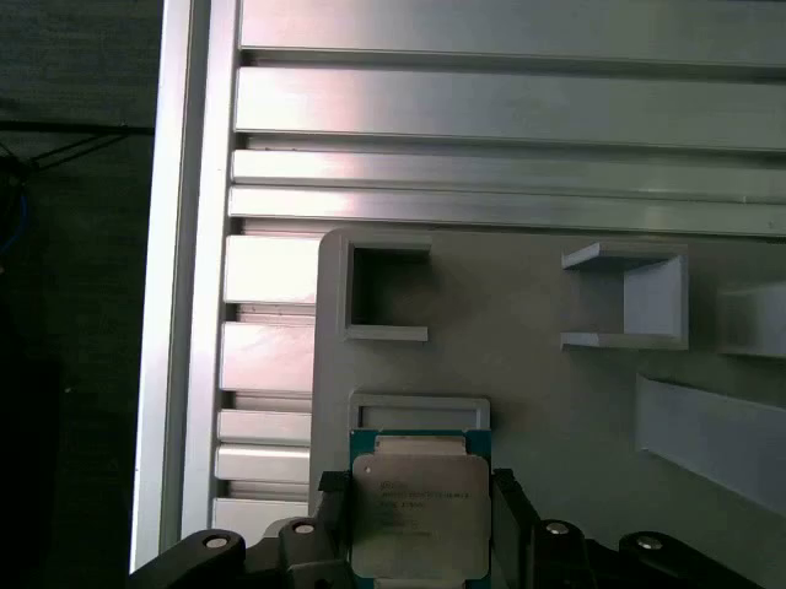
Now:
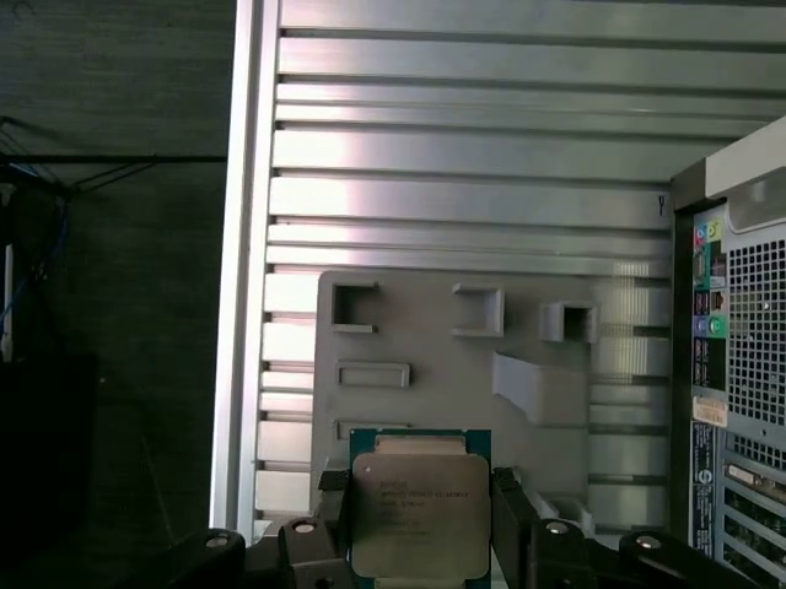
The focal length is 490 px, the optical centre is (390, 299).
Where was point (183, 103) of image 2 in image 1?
hidden
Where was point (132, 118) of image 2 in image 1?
[103, 87]
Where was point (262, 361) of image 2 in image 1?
[220, 390]
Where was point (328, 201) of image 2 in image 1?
[339, 108]
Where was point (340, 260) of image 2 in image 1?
[361, 212]
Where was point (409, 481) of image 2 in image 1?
moved
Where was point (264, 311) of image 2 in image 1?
[224, 300]
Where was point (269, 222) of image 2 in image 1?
[234, 146]
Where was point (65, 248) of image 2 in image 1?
[25, 236]
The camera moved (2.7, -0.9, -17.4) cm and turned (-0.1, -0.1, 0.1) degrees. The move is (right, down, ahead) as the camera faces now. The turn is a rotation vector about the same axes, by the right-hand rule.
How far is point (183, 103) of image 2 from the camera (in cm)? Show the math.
In image 1: hidden, so can't triangulate
Estimated depth ≈ 129.1 cm
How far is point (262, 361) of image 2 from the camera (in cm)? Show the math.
In image 1: (220, 390)
Lens distortion: small
Corrected for the turn = (220, 390) rotated by (0.1, 0.1, -0.1) degrees = (221, 389)
Parallax in x = 221 - 262 = -41 px
Pixels from centre = 221 - 390 = -169 px
Depth = (focal length · move right - pixels from centre · move ahead) / parallax = (490 · 2.7 - (-169) · (-17.4)) / (-41) = (1323 - 2940.6) / (-41) = -1617.6 / (-41) = 39.5 cm
